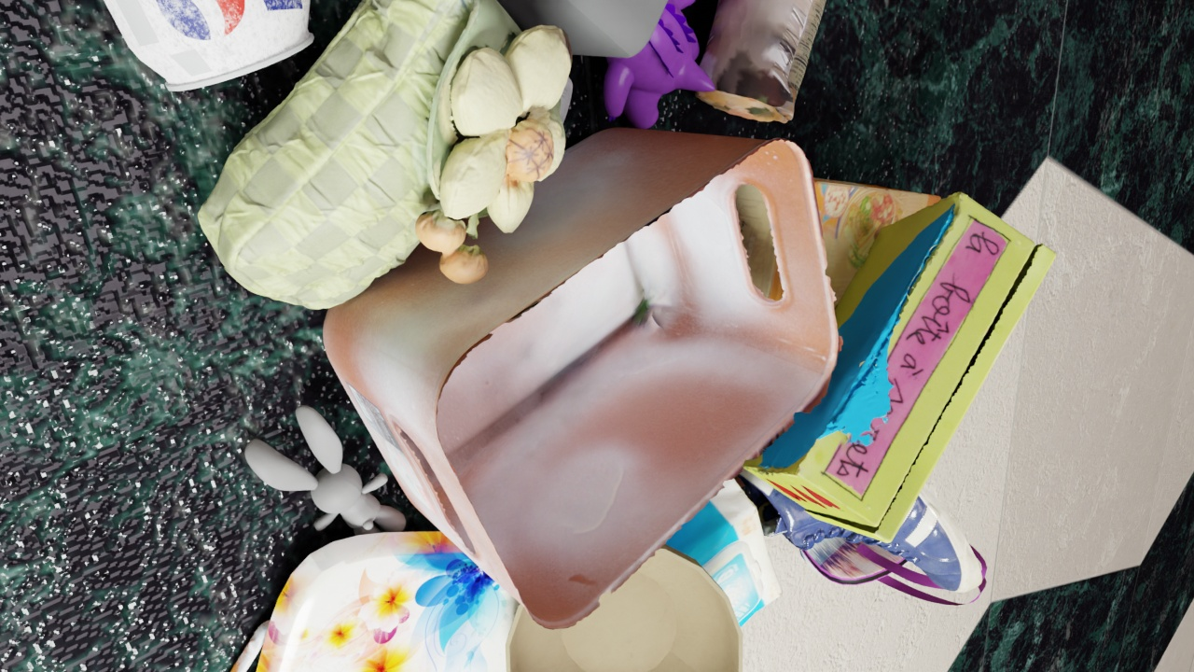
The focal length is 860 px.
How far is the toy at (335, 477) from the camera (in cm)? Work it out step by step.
Edge pixels: (296, 419), (406, 521)
Physical span ~ 8.6 cm
Span in the image = sqrt((406 - 296)**2 + (521 - 419)**2) = 150 px
Depth = focal length * physical span / span in the image = 860 * 8.6 / 150 = 49.3 cm
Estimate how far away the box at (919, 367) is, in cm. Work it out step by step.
Edge pixels: (986, 208), (809, 513)
Physical span ~ 24.1 cm
Span in the image = sqrt((986 - 809)**2 + (513 - 208)**2) = 353 px
Depth = focal length * physical span / span in the image = 860 * 24.1 / 353 = 58.7 cm
